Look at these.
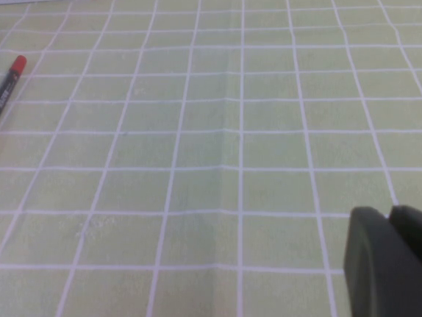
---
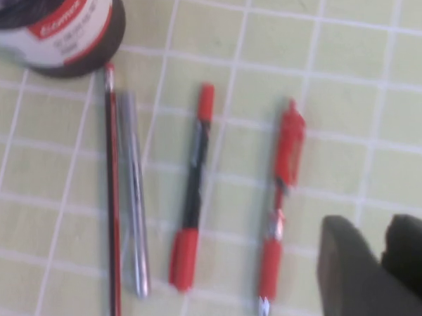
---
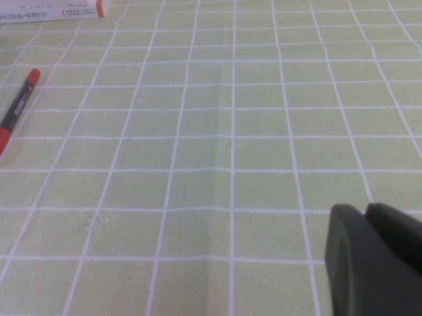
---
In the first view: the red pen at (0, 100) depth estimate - 36.7 cm
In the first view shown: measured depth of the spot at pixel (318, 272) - 24.7 cm
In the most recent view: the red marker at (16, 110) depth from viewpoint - 36.6 cm
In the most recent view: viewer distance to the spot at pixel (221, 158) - 31.7 cm
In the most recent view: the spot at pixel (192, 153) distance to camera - 32.3 cm
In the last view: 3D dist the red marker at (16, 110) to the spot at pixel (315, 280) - 29.4 cm
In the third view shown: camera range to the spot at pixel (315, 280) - 23.9 cm
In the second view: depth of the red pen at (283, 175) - 27.6 cm
